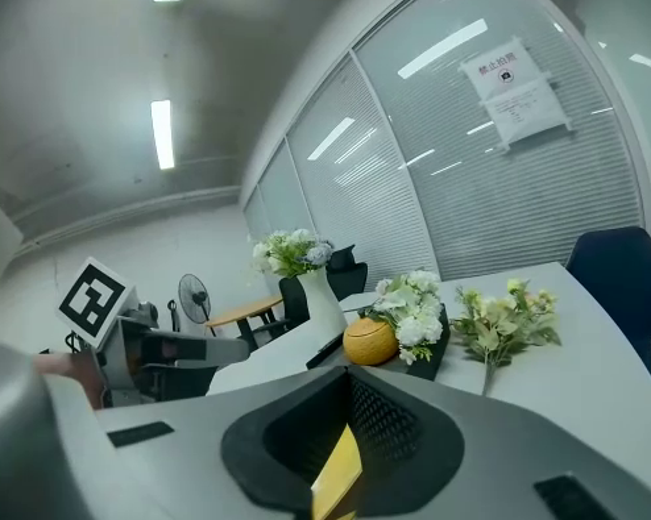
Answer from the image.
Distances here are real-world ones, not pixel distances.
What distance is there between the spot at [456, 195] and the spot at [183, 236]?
About 4167 millimeters.

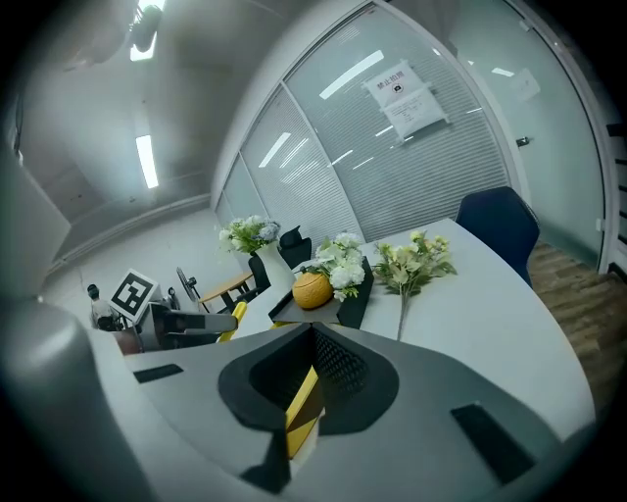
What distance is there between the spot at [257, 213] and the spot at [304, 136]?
About 1271 millimeters.

